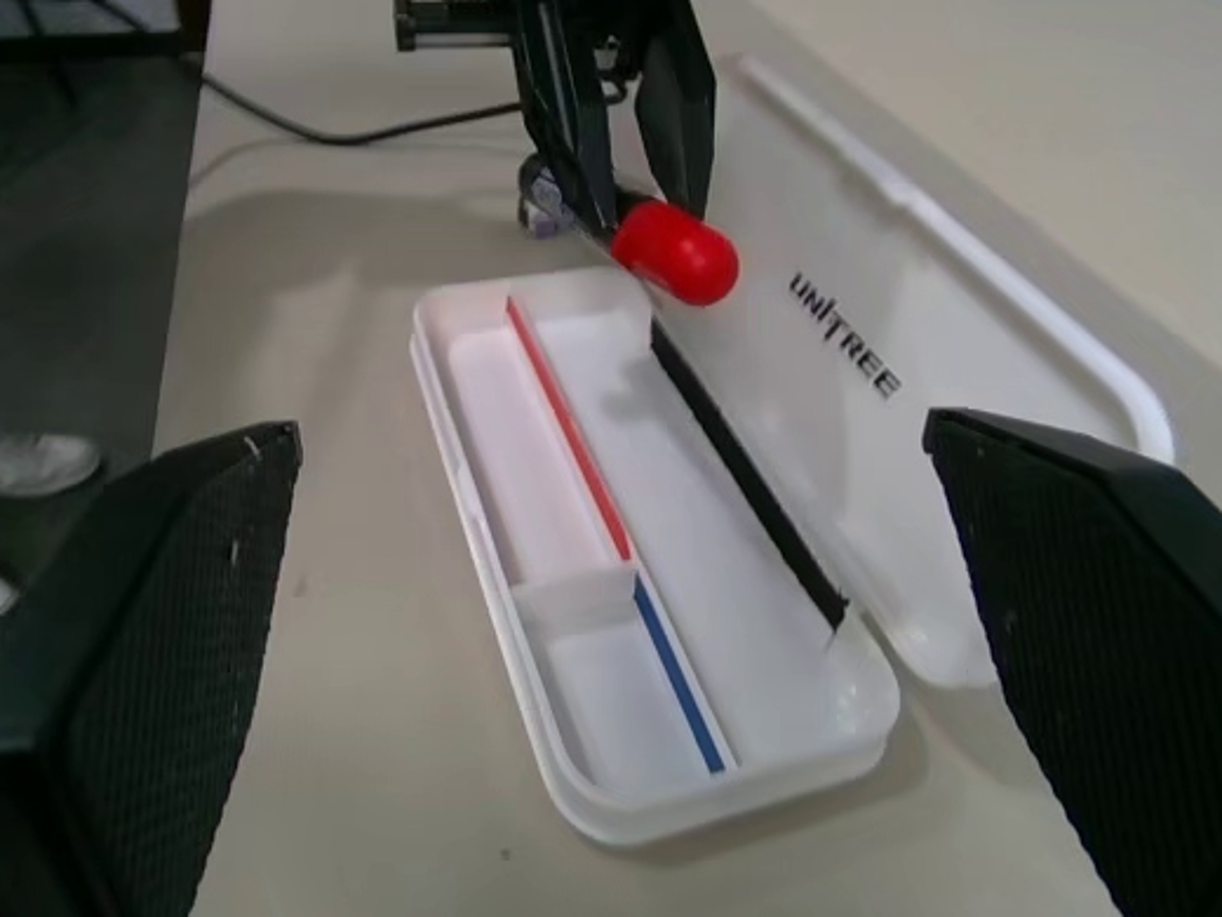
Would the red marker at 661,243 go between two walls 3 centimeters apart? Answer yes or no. Yes.
